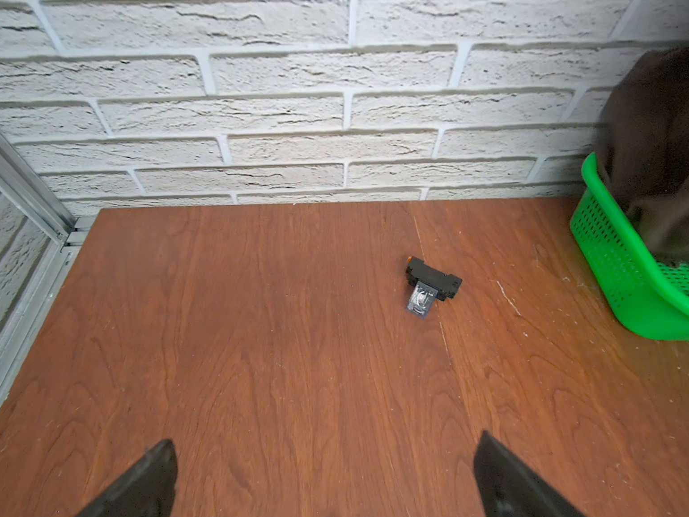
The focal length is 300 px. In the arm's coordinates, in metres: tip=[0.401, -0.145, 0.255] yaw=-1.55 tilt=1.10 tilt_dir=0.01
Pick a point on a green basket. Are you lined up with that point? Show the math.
Green basket: at (667, 303)
Going straight down, the gripper lands at: (324, 491)
Error right in the image ~ 0.376 m
Error up in the image ~ 0.157 m
Image right, in the arm's axes = (cos(yaw), sin(yaw)) = (cos(-1.55), sin(-1.55)) = (0.021, -1.000)
Image up, in the arm's axes = (-sin(yaw), cos(yaw)) = (1.000, 0.021)
Move = error right * image right + error up * image up = 0.376 * (0.021, -1.000) + 0.157 * (1.000, 0.021) = (0.165, -0.373) m
Goal = tip + move = (0.401, -0.145) + (0.165, -0.373) = (0.566, -0.518) m
Distance to move = sqrt(0.165**2 + (-0.373)**2) = 0.408 m
Lined up (within 0.02 m)? 0.408 >= 0.02, so no
